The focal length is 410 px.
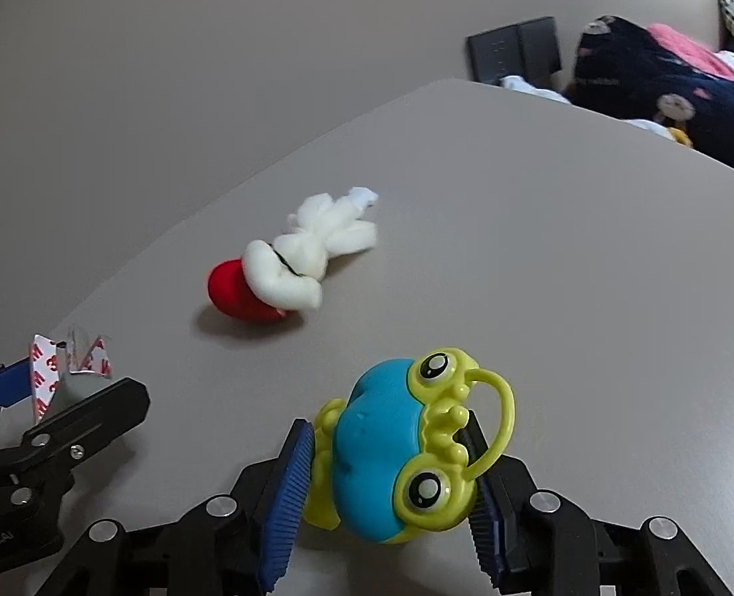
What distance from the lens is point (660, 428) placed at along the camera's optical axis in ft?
0.379

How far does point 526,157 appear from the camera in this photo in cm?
25.1

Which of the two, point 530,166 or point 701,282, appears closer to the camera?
point 701,282

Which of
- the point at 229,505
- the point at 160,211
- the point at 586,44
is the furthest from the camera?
the point at 586,44

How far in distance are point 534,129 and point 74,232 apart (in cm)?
37.9

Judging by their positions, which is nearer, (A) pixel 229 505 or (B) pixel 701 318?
(A) pixel 229 505

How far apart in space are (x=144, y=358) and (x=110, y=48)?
23.5 cm

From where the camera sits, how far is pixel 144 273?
29.5 cm

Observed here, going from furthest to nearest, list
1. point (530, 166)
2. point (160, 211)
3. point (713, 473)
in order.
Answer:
point (160, 211)
point (530, 166)
point (713, 473)

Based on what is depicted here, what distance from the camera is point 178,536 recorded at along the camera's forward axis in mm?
63

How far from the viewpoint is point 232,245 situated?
0.909 feet

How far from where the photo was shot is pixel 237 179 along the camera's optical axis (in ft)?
1.131

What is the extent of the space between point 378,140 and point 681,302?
25.9cm

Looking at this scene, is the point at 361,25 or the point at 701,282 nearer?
the point at 701,282

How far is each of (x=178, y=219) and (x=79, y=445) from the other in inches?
10.36

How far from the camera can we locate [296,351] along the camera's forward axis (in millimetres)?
192

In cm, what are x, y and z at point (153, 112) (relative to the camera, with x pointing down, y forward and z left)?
(-15.1, 27.0, 17.1)

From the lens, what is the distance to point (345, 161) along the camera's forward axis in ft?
1.030

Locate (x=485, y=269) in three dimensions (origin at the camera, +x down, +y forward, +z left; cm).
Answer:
(-1.4, 19.3, -5.7)

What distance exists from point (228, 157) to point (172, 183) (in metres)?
0.054

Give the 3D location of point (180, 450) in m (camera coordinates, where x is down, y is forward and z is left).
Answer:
(0.071, 0.171, 0.090)

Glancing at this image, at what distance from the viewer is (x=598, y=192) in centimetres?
20.9

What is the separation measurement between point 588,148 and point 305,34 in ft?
0.824
